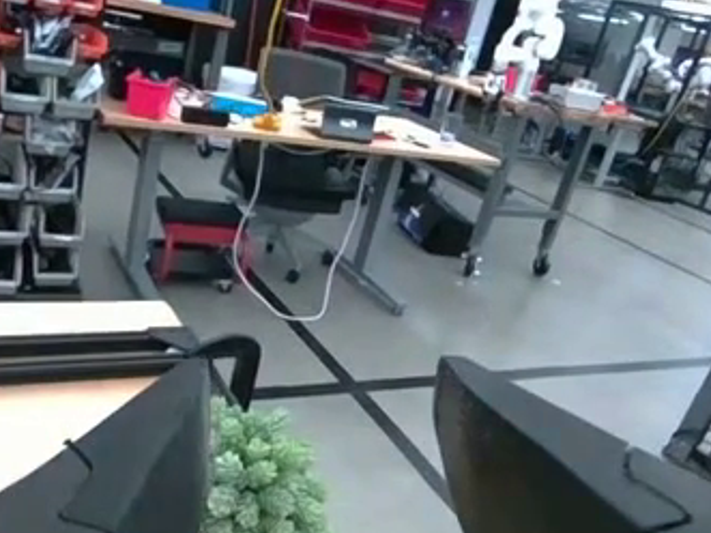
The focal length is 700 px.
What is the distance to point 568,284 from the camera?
4.229 m

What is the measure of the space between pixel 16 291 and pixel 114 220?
1.106m

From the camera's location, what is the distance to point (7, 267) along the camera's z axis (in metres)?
2.188

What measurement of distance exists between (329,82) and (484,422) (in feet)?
10.207

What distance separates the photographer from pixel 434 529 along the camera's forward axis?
76.82 inches

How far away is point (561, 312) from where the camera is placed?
12.313 feet

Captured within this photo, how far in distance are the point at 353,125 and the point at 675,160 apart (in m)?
4.291

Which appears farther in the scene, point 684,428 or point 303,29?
point 303,29

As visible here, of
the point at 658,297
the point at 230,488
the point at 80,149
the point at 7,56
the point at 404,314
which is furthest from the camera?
the point at 658,297

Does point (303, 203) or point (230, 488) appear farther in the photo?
point (303, 203)

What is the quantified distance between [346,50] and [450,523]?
3.805 metres

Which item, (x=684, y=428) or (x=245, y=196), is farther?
(x=245, y=196)

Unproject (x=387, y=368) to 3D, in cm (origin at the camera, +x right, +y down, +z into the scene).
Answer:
(11.3, 39.3, 273.0)

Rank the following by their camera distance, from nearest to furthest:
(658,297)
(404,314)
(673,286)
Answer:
(404,314) < (658,297) < (673,286)

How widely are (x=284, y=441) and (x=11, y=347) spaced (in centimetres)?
39.3

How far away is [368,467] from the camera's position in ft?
6.981

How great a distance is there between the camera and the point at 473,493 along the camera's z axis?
3.68 inches

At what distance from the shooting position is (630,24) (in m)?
5.855

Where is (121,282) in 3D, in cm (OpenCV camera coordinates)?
(-93.1, 6.4, 266.5)

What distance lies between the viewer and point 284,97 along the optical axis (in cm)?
294.2

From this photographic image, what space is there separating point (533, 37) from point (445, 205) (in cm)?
104.1

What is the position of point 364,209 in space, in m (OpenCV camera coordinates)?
(0.029, -0.281, 3.484)

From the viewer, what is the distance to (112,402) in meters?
0.725
